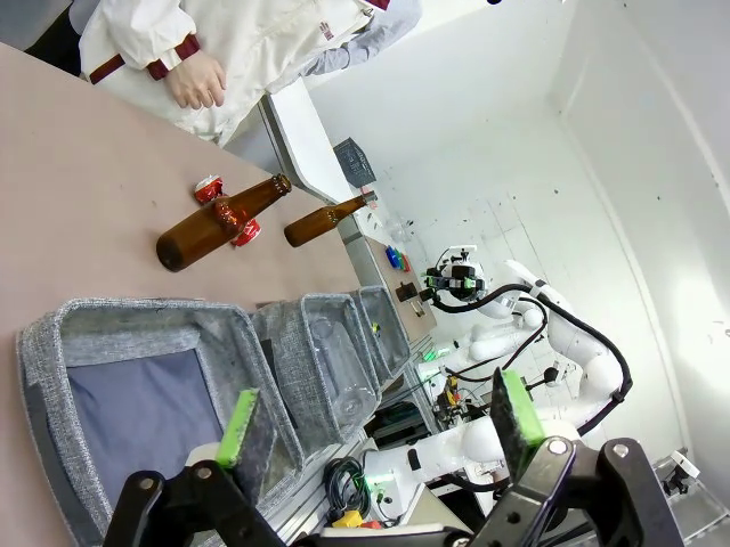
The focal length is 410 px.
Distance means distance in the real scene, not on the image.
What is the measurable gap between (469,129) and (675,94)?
211.0 cm

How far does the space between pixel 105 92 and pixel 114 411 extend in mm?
442

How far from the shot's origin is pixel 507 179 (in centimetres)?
357.0

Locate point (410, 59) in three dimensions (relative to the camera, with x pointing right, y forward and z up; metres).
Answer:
(0.275, 2.297, 1.354)

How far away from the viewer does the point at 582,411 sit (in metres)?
0.863

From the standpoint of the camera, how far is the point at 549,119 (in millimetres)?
3404

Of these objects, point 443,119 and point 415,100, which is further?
point 443,119

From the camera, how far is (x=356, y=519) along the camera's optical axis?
798mm

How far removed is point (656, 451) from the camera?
316.2 cm

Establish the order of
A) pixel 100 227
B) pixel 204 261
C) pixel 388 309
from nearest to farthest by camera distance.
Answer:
pixel 100 227 → pixel 204 261 → pixel 388 309

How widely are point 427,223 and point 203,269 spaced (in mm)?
3384

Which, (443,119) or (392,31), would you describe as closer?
(392,31)

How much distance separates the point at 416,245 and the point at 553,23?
2.292 meters

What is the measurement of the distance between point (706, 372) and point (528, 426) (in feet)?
11.748

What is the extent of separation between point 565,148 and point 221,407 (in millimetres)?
3787

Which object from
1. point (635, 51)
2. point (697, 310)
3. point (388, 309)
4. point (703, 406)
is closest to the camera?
point (388, 309)

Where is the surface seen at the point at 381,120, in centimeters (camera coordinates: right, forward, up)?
(12.2, 297.3, 120.5)

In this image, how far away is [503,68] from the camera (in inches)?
102.66

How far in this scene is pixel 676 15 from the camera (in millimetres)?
1185

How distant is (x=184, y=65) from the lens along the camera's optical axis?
59.8 centimetres

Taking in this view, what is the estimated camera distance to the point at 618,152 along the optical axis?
2.528 meters

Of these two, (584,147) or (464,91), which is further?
(584,147)

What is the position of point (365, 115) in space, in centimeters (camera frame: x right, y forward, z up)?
(0.2, 285.1, 119.2)
